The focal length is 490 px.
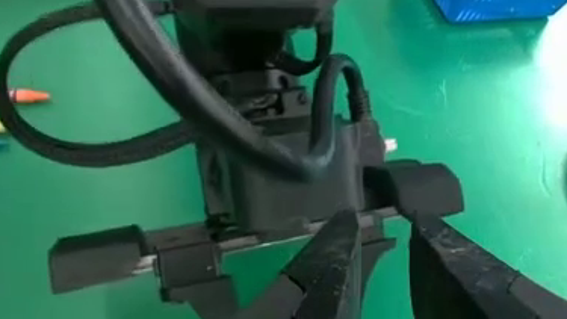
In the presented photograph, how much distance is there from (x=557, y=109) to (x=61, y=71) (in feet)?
1.28

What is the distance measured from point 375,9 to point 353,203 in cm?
31.1

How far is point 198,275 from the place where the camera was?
0.21 m

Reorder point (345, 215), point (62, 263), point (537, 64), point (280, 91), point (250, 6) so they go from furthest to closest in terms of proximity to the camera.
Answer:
point (537, 64), point (280, 91), point (62, 263), point (250, 6), point (345, 215)

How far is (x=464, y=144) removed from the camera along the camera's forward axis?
0.36 metres

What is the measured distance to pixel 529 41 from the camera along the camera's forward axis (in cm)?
44.0

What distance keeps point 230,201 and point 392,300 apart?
0.477ft

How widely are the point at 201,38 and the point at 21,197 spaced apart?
174mm

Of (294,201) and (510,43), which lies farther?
(510,43)

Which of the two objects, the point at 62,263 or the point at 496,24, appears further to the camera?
the point at 496,24

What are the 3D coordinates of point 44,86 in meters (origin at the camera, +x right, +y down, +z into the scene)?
(-0.160, -0.049, 0.354)

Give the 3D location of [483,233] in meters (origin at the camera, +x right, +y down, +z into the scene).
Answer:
(0.136, 0.051, 0.322)

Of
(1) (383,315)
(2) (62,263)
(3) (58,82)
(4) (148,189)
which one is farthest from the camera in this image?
(3) (58,82)

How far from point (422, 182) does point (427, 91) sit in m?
0.18

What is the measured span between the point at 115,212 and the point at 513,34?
1.234 ft

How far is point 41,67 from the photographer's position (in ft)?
1.19

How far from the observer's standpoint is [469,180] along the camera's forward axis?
0.35 metres

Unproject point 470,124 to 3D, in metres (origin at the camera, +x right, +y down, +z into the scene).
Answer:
(0.149, -0.028, 0.375)

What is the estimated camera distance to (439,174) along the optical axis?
234 mm

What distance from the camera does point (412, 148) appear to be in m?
0.36

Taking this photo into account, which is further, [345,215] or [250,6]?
[250,6]

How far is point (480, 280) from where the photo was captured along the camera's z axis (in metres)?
0.07

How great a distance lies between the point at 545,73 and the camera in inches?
16.44
